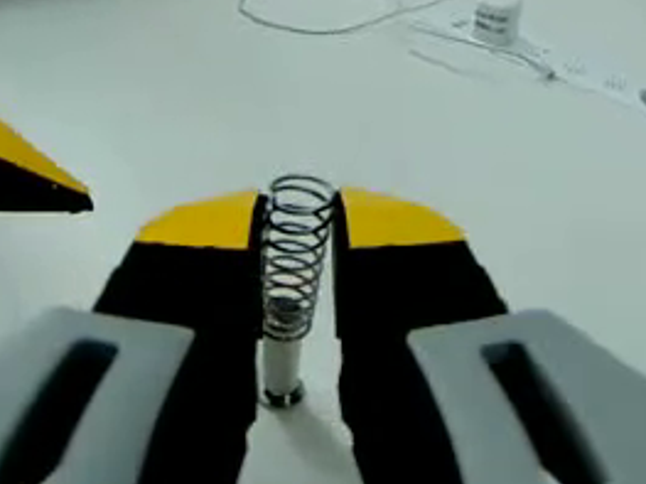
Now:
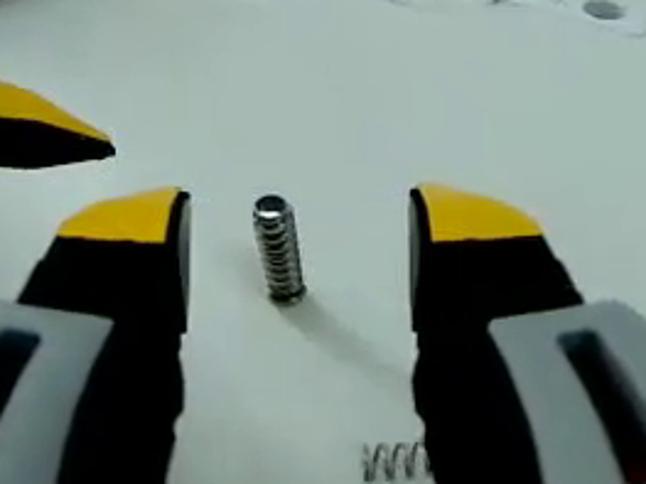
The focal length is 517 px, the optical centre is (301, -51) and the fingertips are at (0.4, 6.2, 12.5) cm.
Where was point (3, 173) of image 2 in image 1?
out of view
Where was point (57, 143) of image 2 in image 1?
[24, 187]
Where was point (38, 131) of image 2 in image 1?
[1, 170]
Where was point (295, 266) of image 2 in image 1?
[297, 373]
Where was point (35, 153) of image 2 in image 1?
out of view
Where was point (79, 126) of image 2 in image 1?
[51, 171]
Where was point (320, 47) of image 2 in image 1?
[353, 105]
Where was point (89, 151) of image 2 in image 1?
[61, 201]
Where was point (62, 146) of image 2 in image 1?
[29, 191]
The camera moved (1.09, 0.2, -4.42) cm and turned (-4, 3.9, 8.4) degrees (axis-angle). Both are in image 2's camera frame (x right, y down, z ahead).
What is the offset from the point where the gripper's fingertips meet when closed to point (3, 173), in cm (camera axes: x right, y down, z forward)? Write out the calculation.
In image 1: out of view, so can't triangulate
Depth ≈ 25.7 cm
Right of the camera ≈ -18.3 cm
Down from the camera ≈ 13.7 cm
Offset = (right, down, depth) - fingertips = (-18.3, 13.7, 25.7) - (0.4, 6.2, 12.5) = (-18.7, 7.5, 13.2) cm
Between the fingers? no
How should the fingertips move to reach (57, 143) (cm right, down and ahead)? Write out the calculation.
In image 1: (24, 187)
Lens distortion: too large to triangulate
Depth ≈ 15.8 cm
Right of the camera ≈ -8.6 cm
Down from the camera ≈ 6.8 cm
Offset = (right, down, depth) - fingertips = (-8.6, 6.8, 15.8) - (0.4, 6.2, 12.5) = (-9.0, 0.6, 3.3) cm
Between the fingers? no
